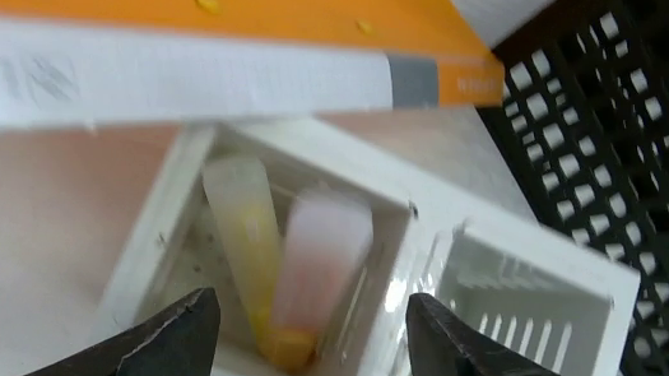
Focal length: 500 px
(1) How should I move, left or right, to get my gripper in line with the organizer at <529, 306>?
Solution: right
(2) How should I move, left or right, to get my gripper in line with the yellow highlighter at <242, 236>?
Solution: left
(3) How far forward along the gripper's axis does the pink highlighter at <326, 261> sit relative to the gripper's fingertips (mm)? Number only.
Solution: 29
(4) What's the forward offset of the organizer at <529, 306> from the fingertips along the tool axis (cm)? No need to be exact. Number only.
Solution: 5
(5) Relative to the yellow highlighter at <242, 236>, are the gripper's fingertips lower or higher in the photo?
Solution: Lower
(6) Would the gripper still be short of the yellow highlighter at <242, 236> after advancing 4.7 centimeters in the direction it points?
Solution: No
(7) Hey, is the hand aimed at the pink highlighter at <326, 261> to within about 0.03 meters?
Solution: Yes
